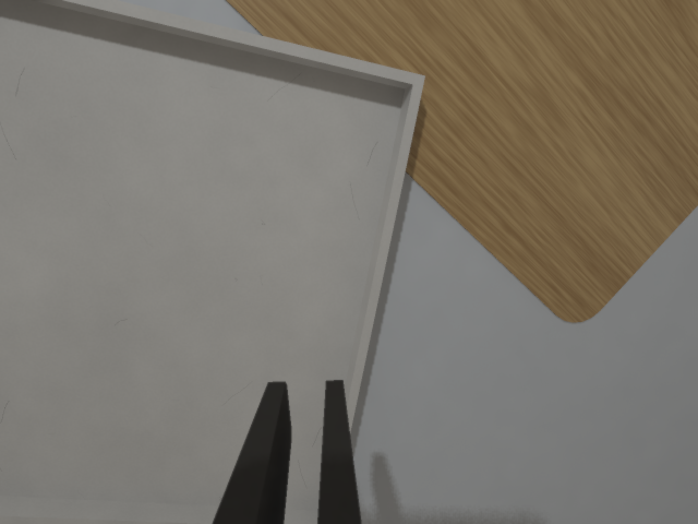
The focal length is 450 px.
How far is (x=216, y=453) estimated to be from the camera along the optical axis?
18.1 centimetres

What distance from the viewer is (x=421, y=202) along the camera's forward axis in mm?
176

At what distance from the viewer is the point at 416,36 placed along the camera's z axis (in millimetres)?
161

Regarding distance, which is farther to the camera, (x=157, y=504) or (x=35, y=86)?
(x=157, y=504)

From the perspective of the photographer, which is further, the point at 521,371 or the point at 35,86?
the point at 521,371

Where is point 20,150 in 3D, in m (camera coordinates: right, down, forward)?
(-0.108, -0.037, 0.147)

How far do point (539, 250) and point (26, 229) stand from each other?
0.193 meters

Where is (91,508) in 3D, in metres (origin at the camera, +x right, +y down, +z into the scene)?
(-0.100, 0.096, 0.174)

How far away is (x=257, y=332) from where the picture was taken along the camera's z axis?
17.3cm

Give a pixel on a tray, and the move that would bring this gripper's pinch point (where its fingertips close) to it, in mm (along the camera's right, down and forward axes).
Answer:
(180, 252), offset (-51, -39, 51)

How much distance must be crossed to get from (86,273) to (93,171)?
36mm

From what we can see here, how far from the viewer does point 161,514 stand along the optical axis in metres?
0.177

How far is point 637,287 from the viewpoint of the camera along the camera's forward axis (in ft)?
0.655

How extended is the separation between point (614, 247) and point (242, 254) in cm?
15.6

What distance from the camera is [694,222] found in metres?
0.197

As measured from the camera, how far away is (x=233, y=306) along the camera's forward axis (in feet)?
0.555

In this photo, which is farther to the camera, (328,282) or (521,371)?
(521,371)

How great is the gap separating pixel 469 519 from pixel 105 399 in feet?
0.563
